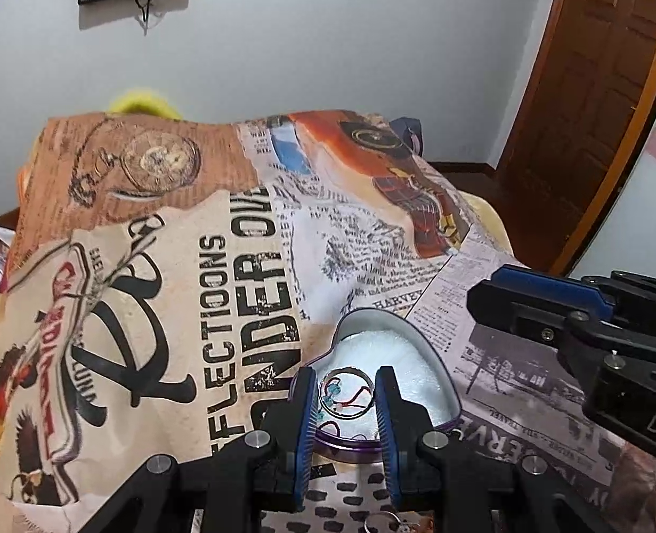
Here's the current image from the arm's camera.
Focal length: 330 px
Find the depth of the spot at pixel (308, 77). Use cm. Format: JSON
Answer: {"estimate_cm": 122}
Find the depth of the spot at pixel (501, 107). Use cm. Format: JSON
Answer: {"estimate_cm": 172}
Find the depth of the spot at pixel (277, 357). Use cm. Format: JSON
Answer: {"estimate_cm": 21}
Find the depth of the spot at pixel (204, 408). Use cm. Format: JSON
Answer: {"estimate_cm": 18}
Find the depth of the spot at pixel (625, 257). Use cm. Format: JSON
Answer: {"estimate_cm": 80}
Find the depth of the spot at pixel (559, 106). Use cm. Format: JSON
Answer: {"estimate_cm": 138}
